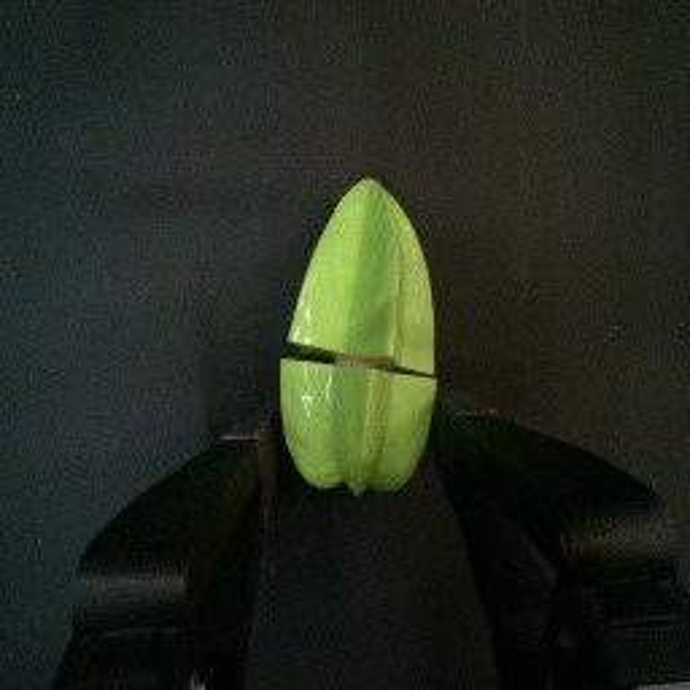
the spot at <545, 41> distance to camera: 16 cm
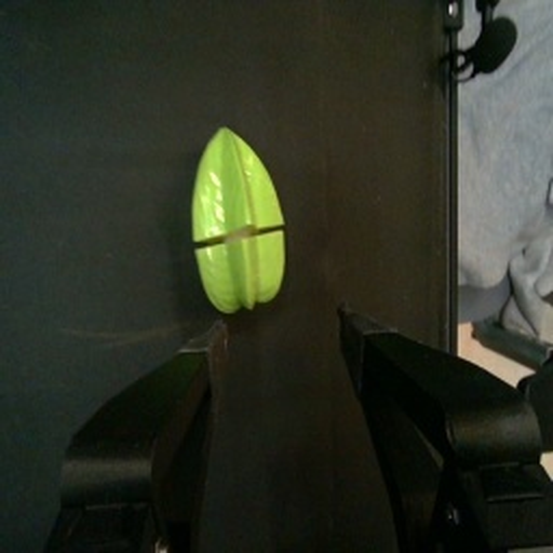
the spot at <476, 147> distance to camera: 39 cm
